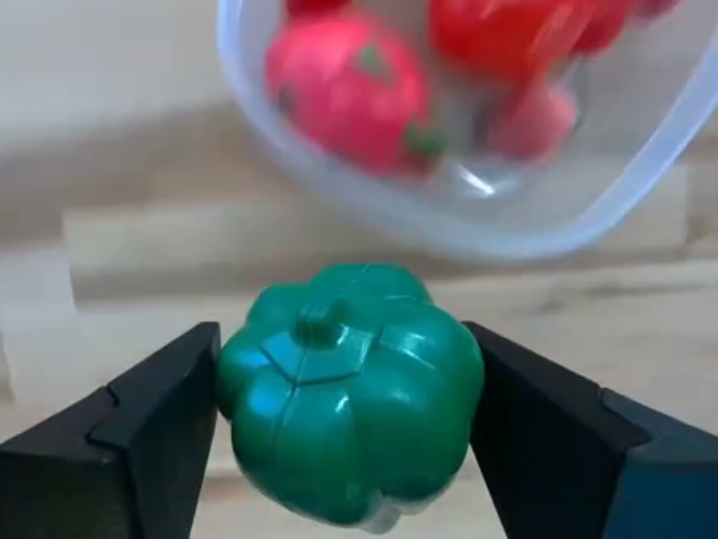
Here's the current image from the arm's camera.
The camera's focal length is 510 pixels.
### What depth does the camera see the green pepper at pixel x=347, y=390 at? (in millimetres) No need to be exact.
80 millimetres.

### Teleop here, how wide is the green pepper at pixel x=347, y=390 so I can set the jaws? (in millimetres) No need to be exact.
43 millimetres.

